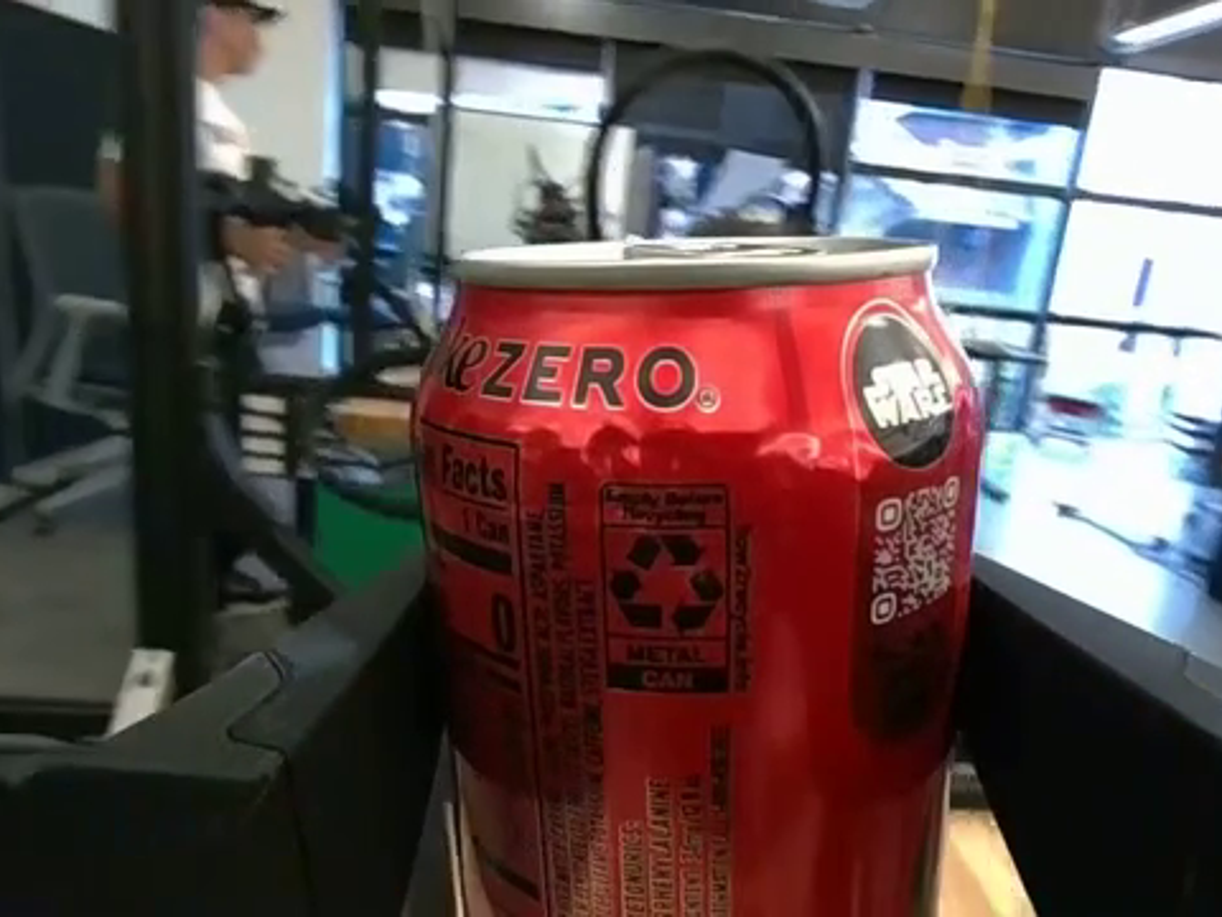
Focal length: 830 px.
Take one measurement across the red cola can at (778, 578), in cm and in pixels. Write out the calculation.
Actual span ≈ 5.4 cm
Edge pixels: (431, 578), (968, 578)
Span in pixels = 968 - 431 = 537 px
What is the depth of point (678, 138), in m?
3.798
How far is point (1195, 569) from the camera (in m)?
3.289
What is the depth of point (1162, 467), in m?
4.237
